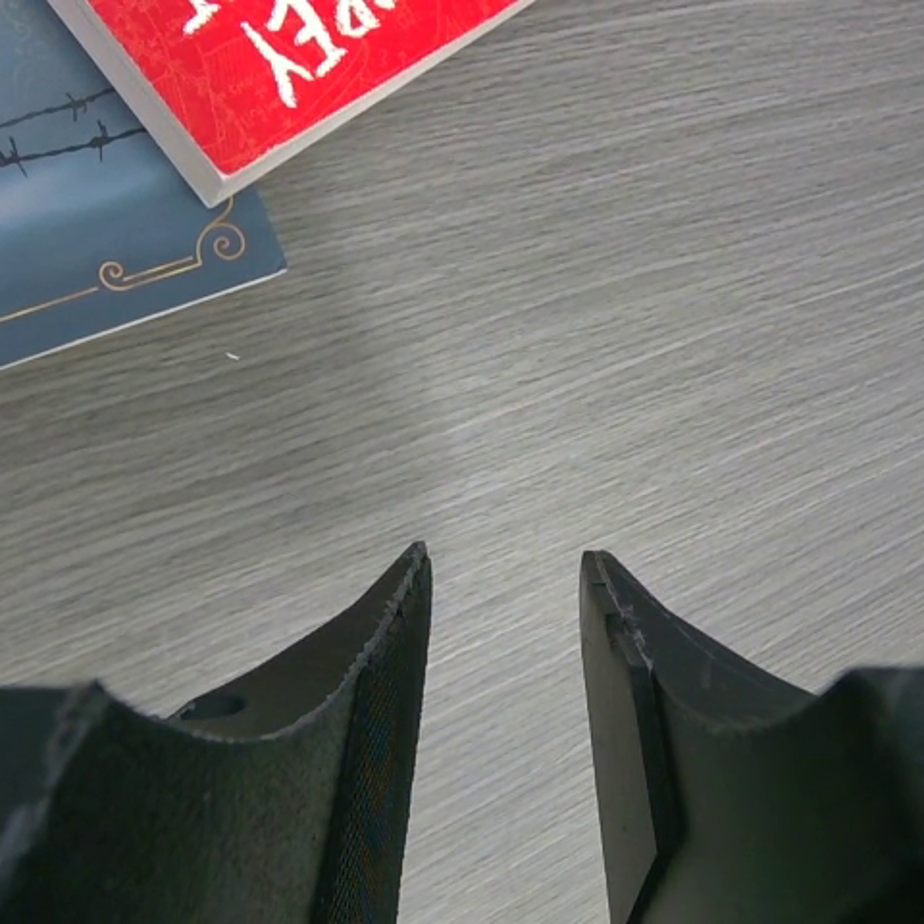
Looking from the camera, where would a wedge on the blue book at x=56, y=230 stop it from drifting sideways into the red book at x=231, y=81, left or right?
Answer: Right
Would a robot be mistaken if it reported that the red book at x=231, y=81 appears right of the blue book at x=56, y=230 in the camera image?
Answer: No
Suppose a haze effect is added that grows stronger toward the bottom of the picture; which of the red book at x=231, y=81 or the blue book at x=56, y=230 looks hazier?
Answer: The blue book
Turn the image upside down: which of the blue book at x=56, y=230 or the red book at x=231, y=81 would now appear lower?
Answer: The red book
